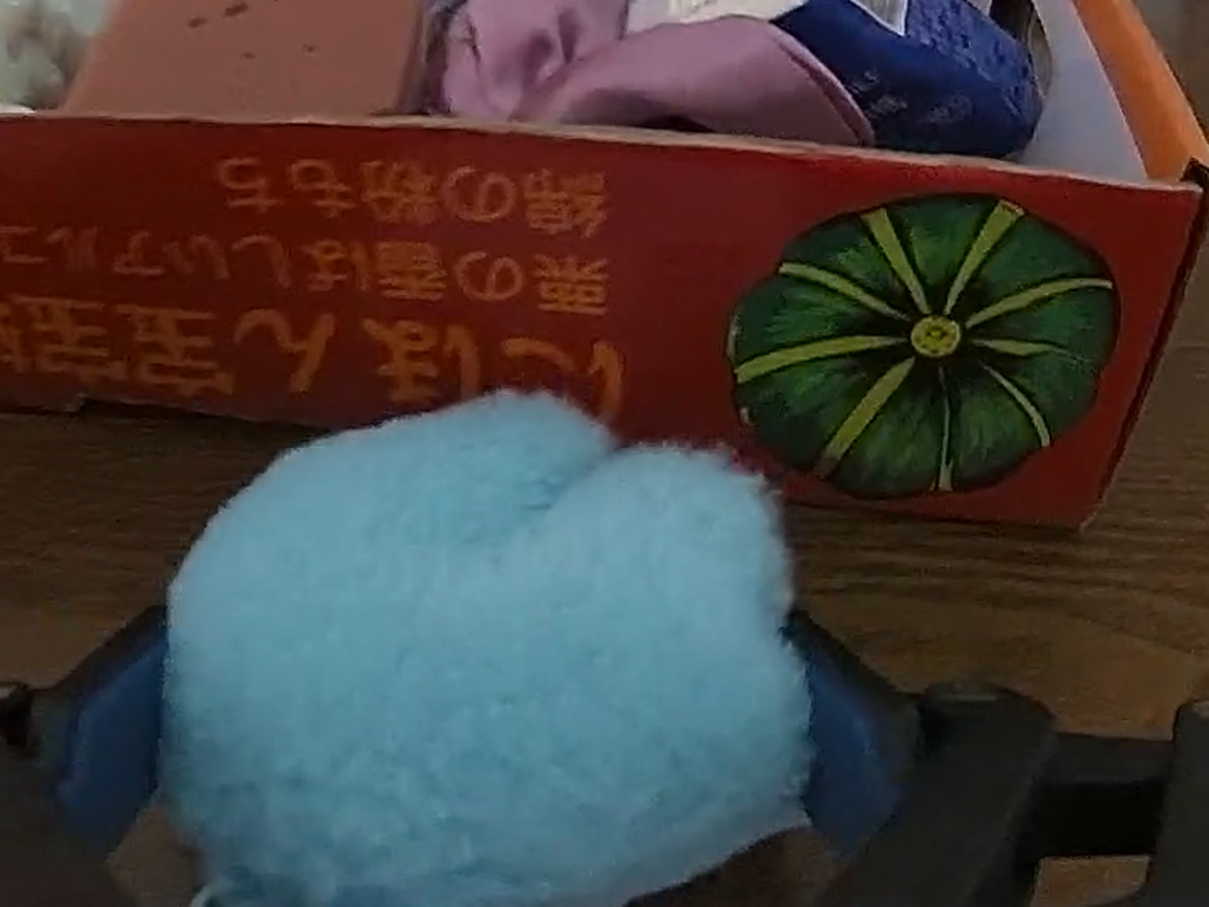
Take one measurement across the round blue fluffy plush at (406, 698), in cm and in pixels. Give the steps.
True span ≈ 7.2 cm
Opposite edges: (164, 761), (789, 599)
Span in the image = √((789 − 164)² + (761 − 599)²) = 646 px
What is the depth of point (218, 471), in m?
0.216
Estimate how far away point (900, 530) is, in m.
0.195
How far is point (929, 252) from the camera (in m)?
0.161
